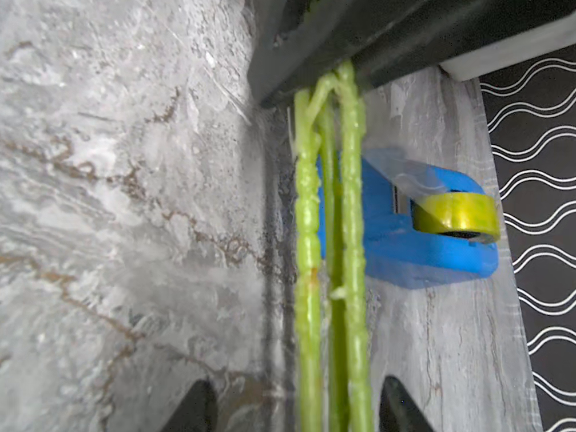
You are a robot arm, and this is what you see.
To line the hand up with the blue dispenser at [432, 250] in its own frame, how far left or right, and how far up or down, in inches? The gripper should go 2.6 inches right and 1.0 inches down.
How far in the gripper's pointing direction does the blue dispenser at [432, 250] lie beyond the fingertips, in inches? Still 3.8 inches.
